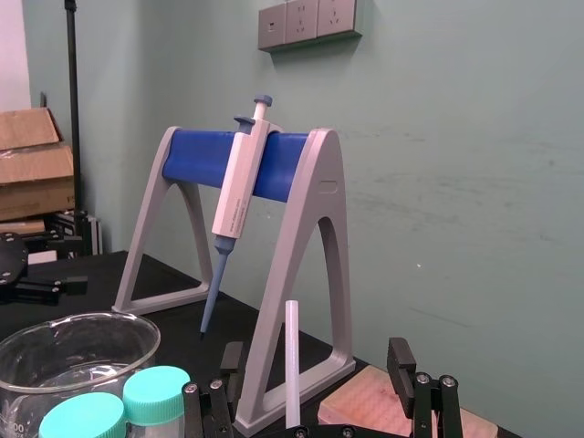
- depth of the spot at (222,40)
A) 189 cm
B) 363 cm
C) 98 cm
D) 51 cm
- C
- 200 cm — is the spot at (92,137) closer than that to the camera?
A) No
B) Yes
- B
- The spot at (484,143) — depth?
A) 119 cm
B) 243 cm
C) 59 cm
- C
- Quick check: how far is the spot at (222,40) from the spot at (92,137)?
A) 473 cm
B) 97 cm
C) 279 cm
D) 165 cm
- B
